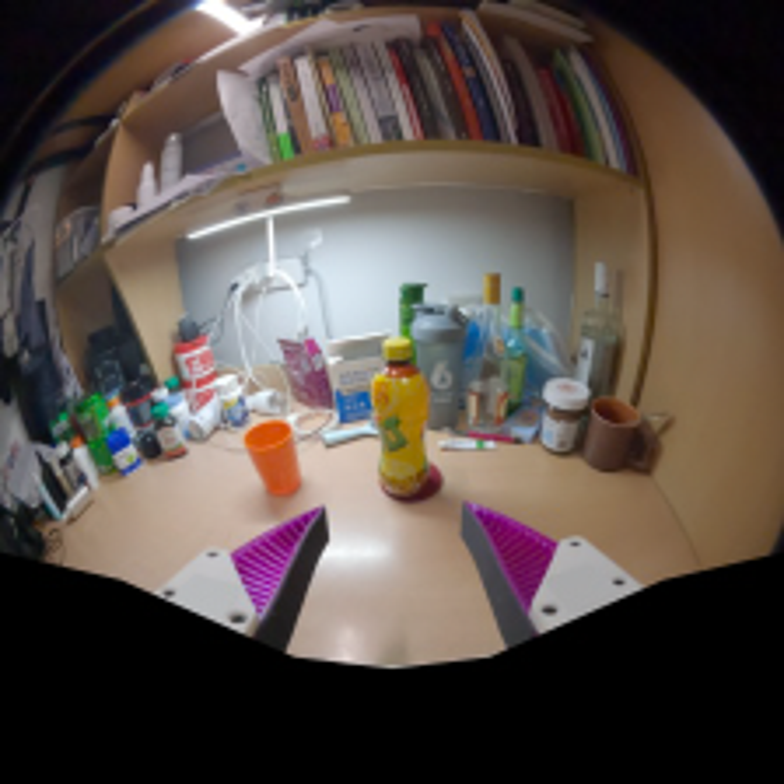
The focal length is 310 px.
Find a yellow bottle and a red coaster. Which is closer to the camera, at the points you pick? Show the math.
Yellow bottle: pixel (400, 397), depth: about 33.3 cm
Red coaster: pixel (435, 484), depth: about 42.5 cm
Comparison: 33.3 < 42.5
Closer: yellow bottle
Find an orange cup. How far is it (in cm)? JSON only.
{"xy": [274, 470], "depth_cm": 39.3}
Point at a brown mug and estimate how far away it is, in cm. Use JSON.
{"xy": [617, 435], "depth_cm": 37.0}
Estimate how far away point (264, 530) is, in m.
0.36
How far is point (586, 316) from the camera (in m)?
0.46
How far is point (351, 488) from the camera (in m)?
0.44
